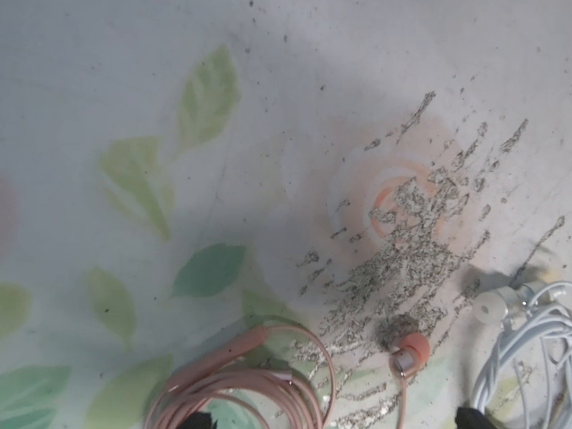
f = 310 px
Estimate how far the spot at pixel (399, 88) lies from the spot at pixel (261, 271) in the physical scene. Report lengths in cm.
Around 8.2 centimetres, point to point.
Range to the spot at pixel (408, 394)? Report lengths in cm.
Somewhere near 12.3 centimetres.
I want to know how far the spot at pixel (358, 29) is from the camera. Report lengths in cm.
About 11.1 centimetres from the camera.
